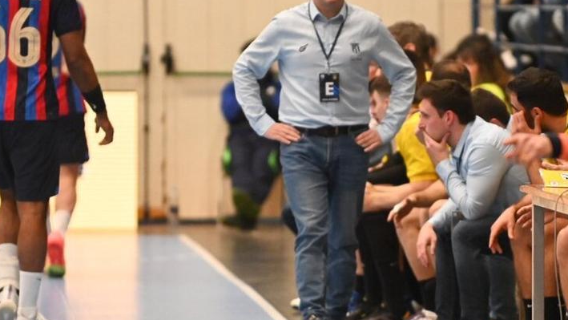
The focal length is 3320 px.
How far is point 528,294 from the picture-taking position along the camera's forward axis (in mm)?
12227

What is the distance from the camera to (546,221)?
1193cm

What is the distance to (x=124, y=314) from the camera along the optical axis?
51.1 feet

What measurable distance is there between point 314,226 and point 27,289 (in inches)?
48.7

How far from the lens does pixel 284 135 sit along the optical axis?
1333cm

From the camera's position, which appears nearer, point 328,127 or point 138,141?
point 328,127

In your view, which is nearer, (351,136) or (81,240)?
(351,136)

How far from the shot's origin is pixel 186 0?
84.9 ft

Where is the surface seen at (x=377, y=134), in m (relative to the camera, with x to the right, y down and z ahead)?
(0.38, -0.10, 13.46)

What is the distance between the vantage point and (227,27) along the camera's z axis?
26.0m

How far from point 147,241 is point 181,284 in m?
4.44

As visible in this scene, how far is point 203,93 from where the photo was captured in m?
25.9

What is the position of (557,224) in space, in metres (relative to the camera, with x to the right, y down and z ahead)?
(0.99, 0.23, 11.97)

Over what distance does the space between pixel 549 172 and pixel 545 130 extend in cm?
120

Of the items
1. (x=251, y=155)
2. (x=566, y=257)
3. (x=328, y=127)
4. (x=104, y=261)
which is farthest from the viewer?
(x=251, y=155)

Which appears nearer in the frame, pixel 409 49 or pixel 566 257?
pixel 566 257

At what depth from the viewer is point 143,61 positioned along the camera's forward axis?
25724 mm

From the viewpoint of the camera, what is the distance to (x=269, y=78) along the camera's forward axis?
951 inches

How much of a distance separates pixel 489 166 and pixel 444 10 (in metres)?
14.1

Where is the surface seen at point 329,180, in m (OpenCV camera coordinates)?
(0.19, 0.08, 13.57)

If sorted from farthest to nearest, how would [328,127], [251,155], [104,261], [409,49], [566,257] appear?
[251,155], [104,261], [409,49], [328,127], [566,257]

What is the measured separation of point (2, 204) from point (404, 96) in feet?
5.71

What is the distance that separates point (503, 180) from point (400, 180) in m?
2.66
